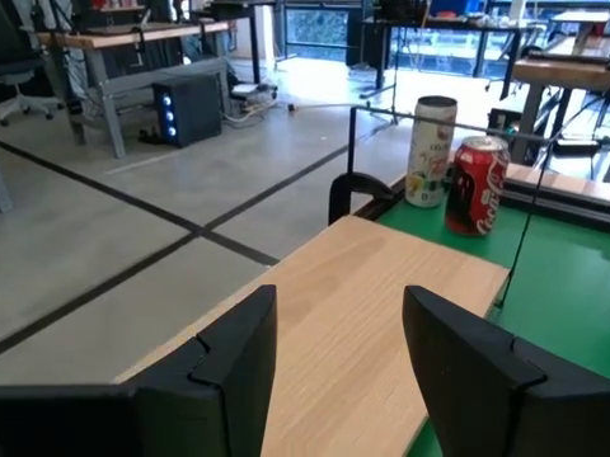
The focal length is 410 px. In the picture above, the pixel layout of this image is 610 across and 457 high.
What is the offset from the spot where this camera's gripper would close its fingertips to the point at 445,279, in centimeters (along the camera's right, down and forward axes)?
(13.3, 3.2, 30.7)

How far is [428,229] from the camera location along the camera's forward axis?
0.592 meters

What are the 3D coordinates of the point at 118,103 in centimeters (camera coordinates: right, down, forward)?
(-141.4, -95.0, 310.7)

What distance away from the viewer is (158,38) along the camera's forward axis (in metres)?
2.833

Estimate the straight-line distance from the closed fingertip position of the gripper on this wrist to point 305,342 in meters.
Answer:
0.250

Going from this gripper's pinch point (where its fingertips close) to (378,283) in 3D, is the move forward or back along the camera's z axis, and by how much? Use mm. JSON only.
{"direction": "forward", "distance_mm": 306}

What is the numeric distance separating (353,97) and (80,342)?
3543 millimetres

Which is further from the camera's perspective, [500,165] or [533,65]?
[533,65]

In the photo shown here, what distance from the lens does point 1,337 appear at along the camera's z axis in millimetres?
1501

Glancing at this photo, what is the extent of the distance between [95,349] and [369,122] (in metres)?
2.929

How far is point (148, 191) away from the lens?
2572 millimetres

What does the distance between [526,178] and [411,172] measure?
0.230 m

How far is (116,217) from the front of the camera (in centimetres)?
228.1

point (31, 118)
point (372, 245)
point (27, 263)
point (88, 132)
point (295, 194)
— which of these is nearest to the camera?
point (372, 245)

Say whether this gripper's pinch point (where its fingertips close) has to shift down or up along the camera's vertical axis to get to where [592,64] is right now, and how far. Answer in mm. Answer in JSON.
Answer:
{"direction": "up", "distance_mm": 771}

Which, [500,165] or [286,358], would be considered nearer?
[286,358]

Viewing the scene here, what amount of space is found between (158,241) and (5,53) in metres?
2.541

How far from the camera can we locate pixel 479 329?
0.257 ft

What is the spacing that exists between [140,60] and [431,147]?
3.089m

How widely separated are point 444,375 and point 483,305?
33.4 cm

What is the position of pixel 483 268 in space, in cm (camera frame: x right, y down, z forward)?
(18.8, 4.2, 43.3)

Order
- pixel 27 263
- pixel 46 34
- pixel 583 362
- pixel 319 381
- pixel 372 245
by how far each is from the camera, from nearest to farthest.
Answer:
pixel 319 381, pixel 583 362, pixel 372 245, pixel 27 263, pixel 46 34

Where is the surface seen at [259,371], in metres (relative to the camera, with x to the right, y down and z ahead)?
(-0.009, 0.029, 0.083)

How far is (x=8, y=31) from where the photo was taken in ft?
10.587

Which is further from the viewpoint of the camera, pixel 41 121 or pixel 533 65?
pixel 41 121

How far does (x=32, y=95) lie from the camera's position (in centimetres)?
379.9

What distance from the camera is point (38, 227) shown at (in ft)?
7.247
